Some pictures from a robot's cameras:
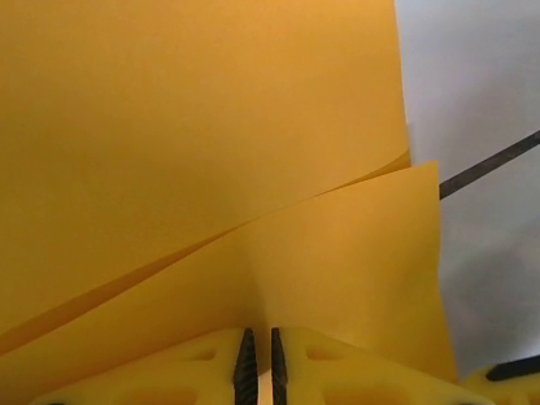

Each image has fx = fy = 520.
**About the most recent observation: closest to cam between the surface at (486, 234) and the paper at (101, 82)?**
paper at (101, 82)

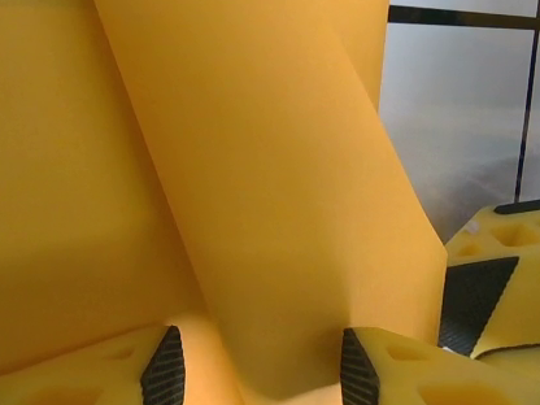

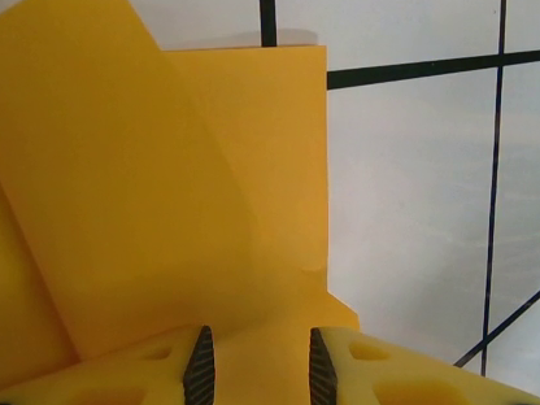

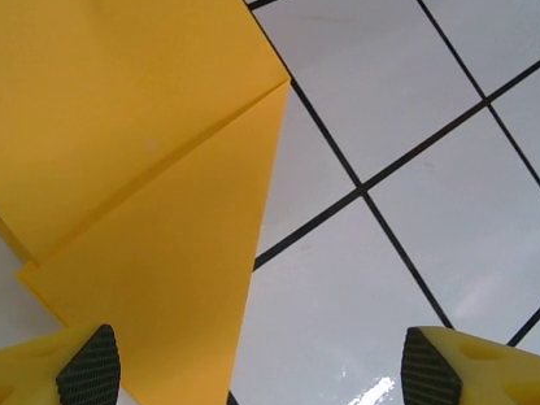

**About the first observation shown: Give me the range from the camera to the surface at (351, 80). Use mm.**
99

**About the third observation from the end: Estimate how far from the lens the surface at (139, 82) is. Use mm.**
73

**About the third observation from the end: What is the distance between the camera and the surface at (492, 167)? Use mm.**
167

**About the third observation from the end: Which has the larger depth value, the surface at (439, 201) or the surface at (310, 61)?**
surface at (439, 201)

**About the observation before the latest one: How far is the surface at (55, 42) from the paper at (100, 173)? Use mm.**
19

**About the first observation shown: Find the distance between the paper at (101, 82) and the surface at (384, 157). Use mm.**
61

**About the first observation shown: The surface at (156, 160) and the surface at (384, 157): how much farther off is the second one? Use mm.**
30

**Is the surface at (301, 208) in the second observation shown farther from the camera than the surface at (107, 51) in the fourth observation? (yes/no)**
no

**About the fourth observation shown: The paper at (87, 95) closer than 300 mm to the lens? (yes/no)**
yes

